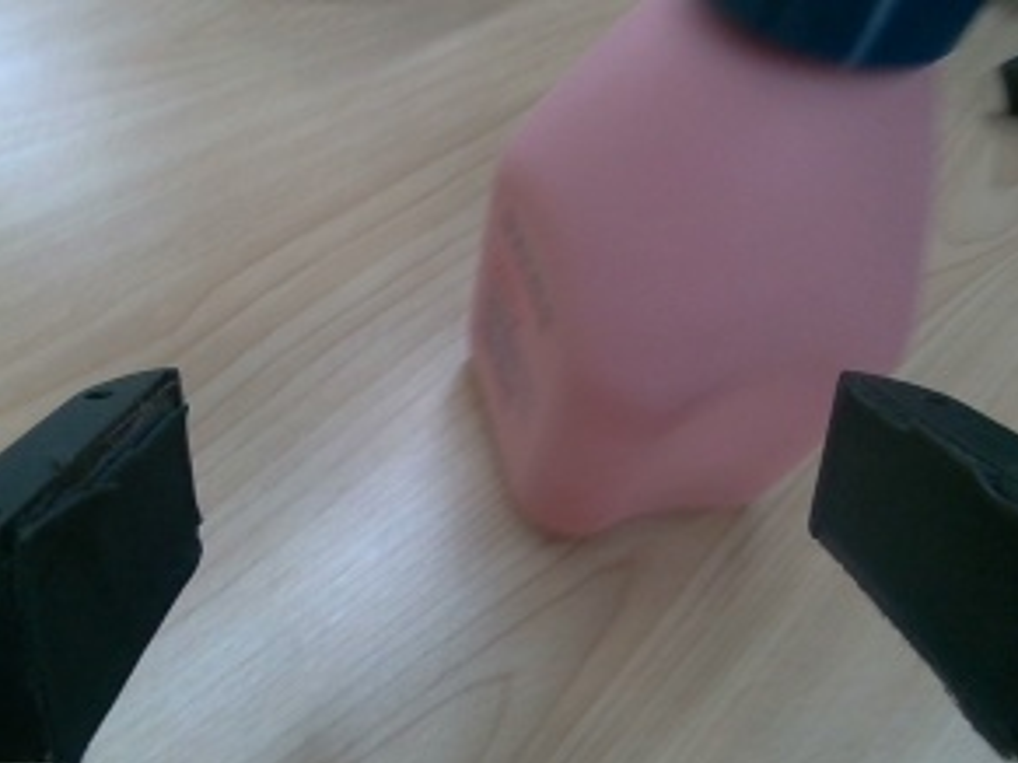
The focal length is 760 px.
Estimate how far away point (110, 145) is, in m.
0.234
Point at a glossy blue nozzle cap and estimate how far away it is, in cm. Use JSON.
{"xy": [858, 33], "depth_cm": 9.8}
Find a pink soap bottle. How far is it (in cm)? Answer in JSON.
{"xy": [708, 232], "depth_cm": 11.6}
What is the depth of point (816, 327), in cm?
12.6
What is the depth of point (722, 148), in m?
0.111
